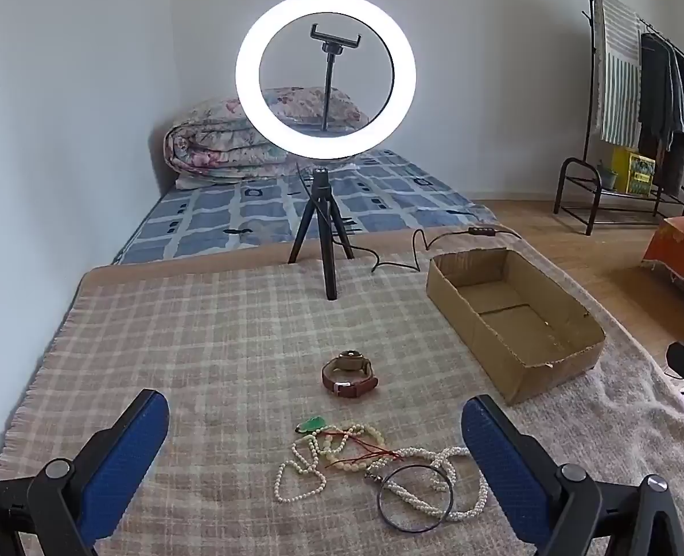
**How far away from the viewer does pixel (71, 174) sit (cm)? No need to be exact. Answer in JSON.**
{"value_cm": 54}

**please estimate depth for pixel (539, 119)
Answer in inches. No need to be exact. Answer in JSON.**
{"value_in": 71}

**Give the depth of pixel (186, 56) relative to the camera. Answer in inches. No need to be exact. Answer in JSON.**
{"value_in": 52}

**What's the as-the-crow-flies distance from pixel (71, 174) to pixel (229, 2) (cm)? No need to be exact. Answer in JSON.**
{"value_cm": 127}

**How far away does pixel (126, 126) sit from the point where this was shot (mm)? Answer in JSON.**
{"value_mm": 822}

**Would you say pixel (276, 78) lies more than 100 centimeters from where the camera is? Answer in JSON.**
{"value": true}

